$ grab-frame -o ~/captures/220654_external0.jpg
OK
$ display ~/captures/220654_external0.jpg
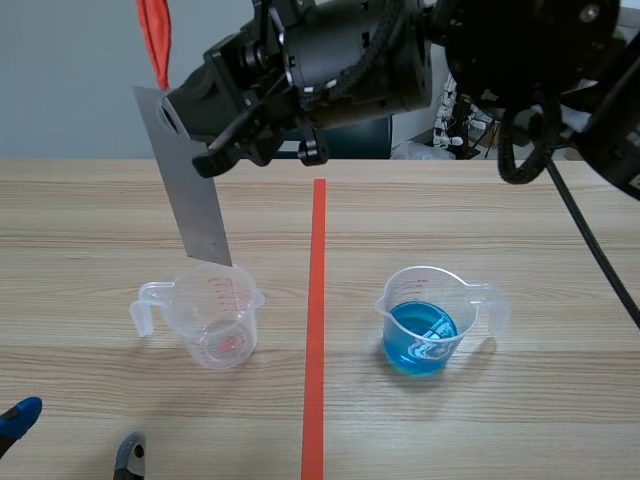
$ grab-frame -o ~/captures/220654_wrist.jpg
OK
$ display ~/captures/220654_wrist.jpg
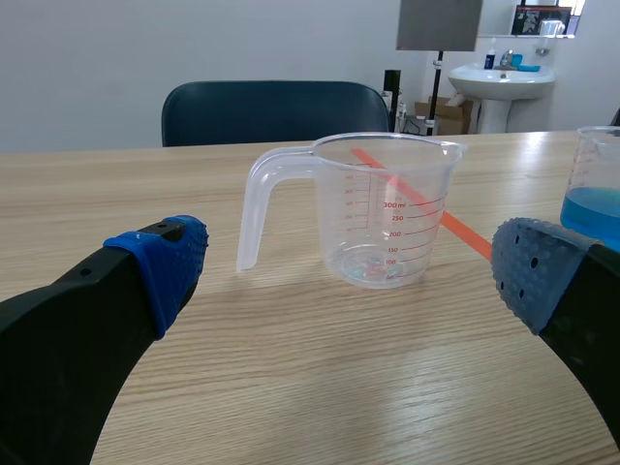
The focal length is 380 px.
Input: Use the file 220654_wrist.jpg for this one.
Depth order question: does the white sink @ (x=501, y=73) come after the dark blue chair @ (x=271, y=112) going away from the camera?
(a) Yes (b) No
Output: a
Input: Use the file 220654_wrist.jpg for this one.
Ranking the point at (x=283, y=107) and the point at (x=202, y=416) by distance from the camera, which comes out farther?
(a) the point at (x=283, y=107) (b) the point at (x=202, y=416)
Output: a
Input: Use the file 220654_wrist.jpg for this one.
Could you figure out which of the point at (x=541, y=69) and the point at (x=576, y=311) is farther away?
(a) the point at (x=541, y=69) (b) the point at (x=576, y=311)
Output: a
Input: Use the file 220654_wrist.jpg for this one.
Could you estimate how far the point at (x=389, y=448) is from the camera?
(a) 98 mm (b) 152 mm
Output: b
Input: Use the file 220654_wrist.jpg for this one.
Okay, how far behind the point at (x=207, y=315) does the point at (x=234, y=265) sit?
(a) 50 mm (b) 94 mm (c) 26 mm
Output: a
